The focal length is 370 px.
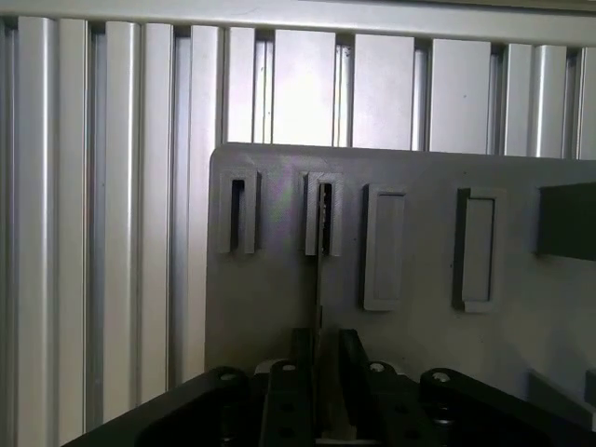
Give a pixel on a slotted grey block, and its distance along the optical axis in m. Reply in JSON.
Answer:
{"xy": [322, 215], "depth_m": 0.152}

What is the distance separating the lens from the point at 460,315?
0.178 meters

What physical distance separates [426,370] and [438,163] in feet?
0.331

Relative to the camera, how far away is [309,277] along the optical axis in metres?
0.173

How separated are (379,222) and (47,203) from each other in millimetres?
159

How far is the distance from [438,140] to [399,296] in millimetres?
81

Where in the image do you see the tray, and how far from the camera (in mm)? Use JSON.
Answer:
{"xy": [271, 298], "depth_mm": 173}

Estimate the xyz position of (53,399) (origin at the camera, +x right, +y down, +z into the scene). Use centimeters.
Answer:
(-11.9, 8.4, 17.8)

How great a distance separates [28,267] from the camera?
17.6cm

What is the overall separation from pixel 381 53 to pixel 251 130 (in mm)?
75

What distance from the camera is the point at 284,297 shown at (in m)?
0.173

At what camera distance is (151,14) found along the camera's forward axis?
17.5 cm

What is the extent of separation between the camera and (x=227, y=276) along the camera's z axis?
172 millimetres

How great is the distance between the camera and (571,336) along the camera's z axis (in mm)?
182

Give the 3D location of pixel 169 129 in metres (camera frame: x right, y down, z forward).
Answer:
(-0.063, -0.048, 0.178)

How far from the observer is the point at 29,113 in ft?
0.571
